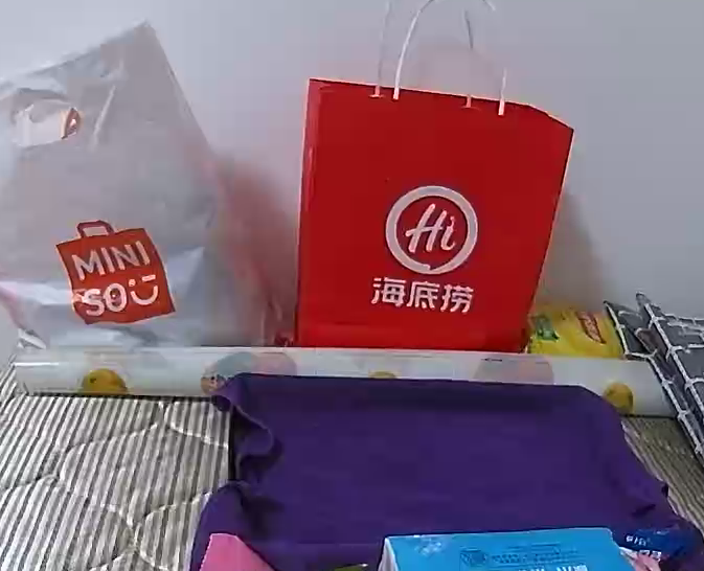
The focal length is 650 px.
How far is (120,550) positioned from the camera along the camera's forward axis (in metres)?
0.386

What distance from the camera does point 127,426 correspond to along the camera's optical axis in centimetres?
51.7

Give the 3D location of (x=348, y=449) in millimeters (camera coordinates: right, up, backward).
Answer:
(-2, -132, -510)

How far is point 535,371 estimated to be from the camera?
1.959 ft

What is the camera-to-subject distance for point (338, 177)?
1.846 feet

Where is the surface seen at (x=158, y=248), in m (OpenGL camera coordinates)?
(-0.161, 0.035, -0.525)

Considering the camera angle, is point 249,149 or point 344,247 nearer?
point 344,247

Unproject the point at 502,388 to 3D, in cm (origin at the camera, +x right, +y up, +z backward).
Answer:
(14.0, -9.2, -57.9)

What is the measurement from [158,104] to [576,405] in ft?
1.484

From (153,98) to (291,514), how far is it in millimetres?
330

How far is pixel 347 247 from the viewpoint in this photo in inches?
23.22

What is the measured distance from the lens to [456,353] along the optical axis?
60.0 centimetres

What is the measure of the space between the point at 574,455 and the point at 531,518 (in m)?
0.098

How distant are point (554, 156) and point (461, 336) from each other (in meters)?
0.198

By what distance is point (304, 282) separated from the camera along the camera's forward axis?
60.3cm

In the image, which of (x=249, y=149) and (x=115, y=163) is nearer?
(x=115, y=163)

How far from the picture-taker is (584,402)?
22.64 inches

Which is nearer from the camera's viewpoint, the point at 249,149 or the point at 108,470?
the point at 108,470

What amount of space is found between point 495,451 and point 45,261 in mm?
427

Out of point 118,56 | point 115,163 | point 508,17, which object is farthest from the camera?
point 508,17

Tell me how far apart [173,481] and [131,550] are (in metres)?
0.077

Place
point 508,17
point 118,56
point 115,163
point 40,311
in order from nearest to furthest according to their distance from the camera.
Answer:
point 118,56 → point 115,163 → point 40,311 → point 508,17

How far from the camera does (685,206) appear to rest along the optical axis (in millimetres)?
736
